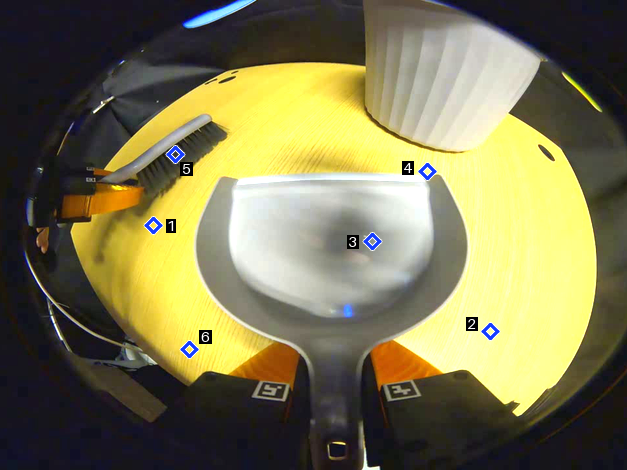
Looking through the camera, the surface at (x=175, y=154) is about 197 mm away.
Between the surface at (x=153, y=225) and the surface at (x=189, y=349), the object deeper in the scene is the surface at (x=153, y=225).
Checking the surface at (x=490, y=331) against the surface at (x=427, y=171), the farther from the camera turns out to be the surface at (x=427, y=171).
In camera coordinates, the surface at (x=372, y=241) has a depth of 156 mm.
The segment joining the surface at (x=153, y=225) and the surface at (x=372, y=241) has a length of 249 mm.
